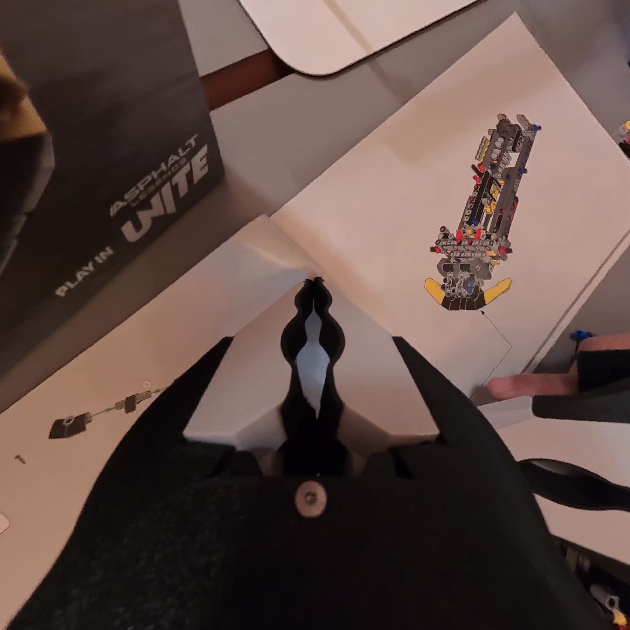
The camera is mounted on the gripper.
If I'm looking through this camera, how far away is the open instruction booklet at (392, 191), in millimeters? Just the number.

173

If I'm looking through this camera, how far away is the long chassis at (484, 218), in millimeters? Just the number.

185

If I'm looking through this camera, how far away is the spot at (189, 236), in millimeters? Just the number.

149

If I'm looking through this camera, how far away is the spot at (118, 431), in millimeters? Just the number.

132

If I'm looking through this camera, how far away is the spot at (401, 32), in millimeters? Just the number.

184

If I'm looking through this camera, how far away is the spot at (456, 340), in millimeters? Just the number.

172

